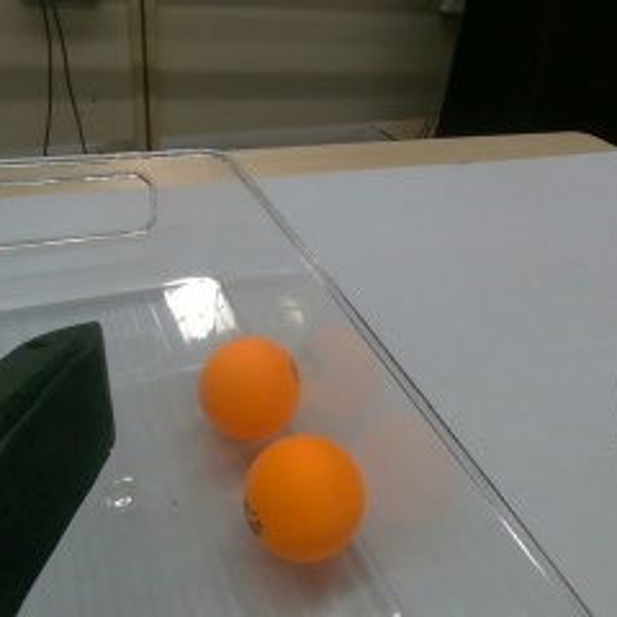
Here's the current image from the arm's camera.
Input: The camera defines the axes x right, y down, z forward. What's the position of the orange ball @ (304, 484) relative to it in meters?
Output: (-0.002, 0.055, 0.175)
